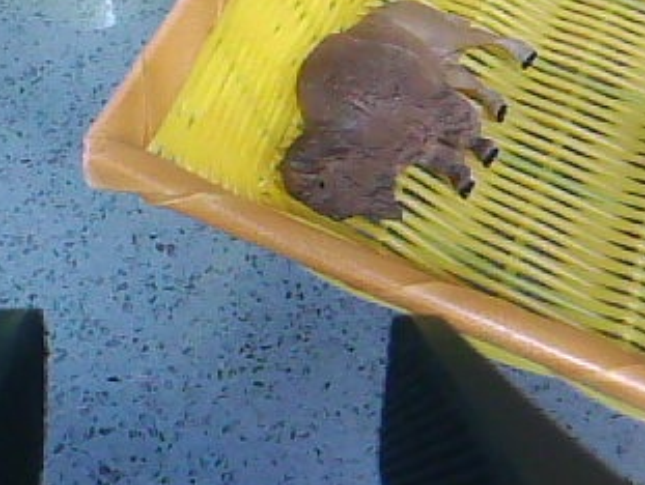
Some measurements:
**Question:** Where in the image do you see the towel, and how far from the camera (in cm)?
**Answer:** Towel not visible.

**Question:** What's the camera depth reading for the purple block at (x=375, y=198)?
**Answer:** Not in frame.

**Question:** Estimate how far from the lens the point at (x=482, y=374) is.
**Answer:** 10.2cm.

